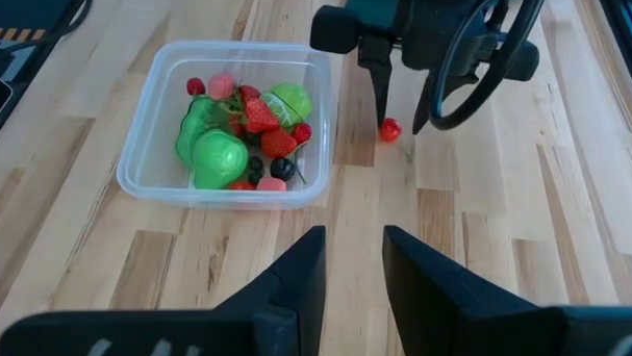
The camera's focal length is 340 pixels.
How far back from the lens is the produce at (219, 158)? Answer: about 12 in
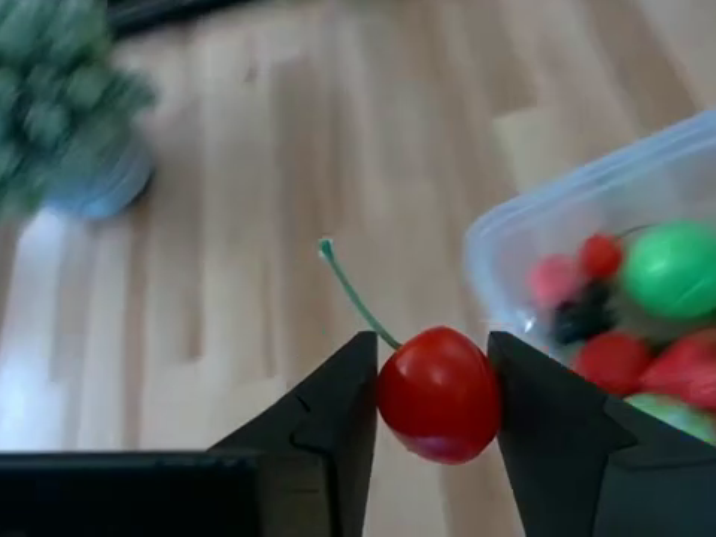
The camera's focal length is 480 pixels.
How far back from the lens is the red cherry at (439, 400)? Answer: about 3 in
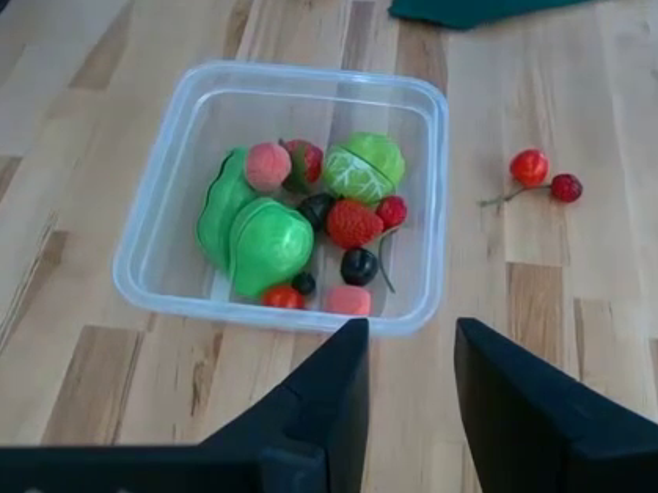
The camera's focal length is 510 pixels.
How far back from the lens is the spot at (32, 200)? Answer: about 15 in
